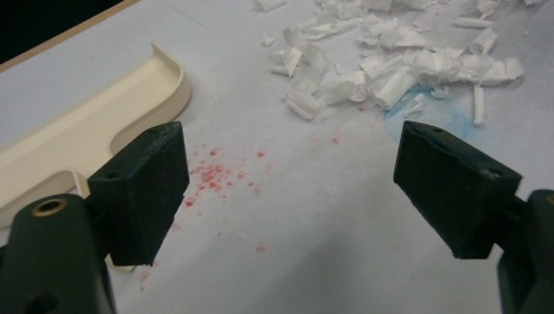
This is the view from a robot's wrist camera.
Range to point (47, 94)? (in cm) A rough figure will do.
Answer: 28 centimetres
For this photo, is point (58, 168) or point (171, 250) closer to the camera?
Answer: point (171, 250)
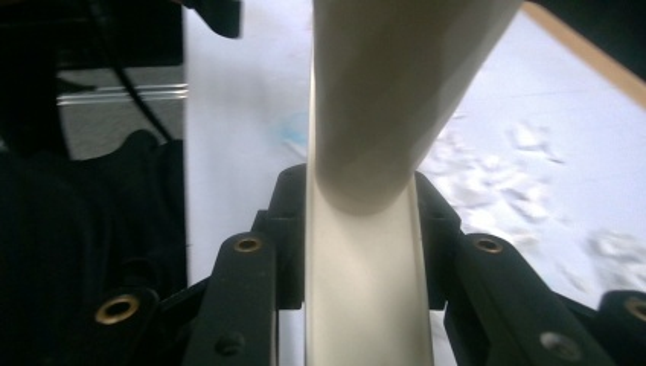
Range to point (591, 293)? (in cm) A rough figure will do.
Answer: 22 centimetres
For this photo, is point (532, 61) or point (84, 87) closer to the camera?
Answer: point (532, 61)
